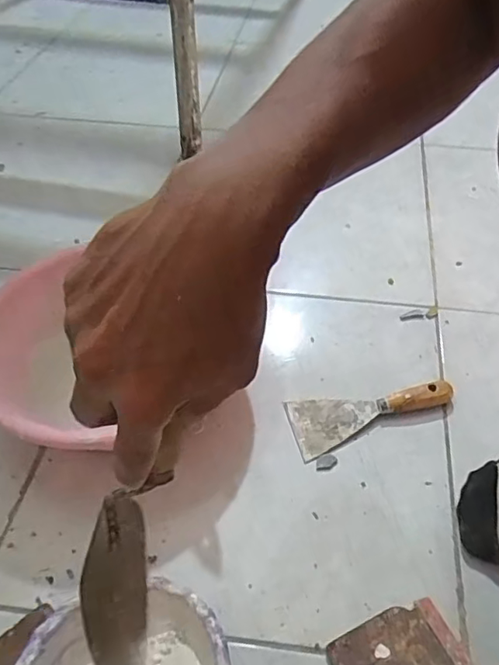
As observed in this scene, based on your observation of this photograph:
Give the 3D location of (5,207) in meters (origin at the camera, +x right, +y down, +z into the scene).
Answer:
(-0.357, -0.183, 0.837)

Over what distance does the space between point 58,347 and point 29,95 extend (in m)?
0.72

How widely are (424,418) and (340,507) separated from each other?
0.14m

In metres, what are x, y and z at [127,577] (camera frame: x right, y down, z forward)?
(-0.076, 0.154, 0.344)

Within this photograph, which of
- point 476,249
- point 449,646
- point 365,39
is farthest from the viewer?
point 476,249

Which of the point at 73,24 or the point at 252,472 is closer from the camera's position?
the point at 252,472

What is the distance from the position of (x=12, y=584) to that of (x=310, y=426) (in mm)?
301

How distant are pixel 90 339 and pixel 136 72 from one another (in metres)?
1.08

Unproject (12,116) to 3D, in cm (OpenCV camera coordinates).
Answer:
(-42.5, -38.9, 102.8)

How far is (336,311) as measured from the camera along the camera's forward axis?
68.0 centimetres

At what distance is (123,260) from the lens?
0.24 metres

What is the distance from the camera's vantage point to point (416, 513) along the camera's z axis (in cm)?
49.6

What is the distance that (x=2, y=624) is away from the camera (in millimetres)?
448

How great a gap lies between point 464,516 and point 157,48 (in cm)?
129.5

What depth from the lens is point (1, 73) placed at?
112.2 cm

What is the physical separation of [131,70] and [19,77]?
0.22m

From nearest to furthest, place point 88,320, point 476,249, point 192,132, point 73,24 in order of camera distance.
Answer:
point 88,320
point 476,249
point 192,132
point 73,24

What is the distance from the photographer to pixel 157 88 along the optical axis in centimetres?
113.2

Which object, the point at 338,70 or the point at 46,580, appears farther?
the point at 46,580

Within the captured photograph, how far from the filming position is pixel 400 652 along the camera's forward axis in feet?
1.36

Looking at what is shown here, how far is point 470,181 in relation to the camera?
2.701 ft

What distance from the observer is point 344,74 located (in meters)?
0.26

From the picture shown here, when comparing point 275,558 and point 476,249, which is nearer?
point 275,558
